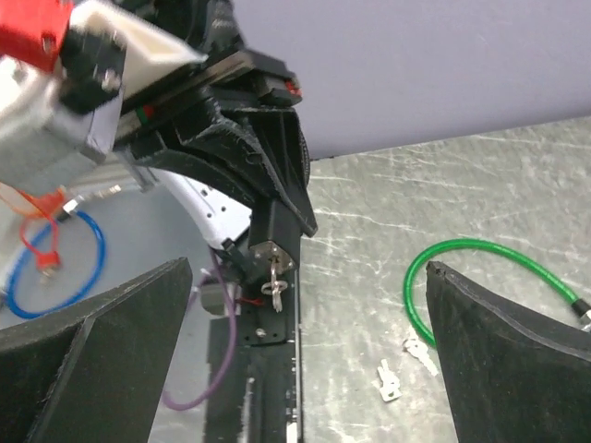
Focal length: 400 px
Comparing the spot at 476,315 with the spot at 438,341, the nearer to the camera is the spot at 476,315.
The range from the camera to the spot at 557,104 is 71.5 cm.
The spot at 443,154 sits 71.1 cm from the camera.
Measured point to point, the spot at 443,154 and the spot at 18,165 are 68.6 cm apart.
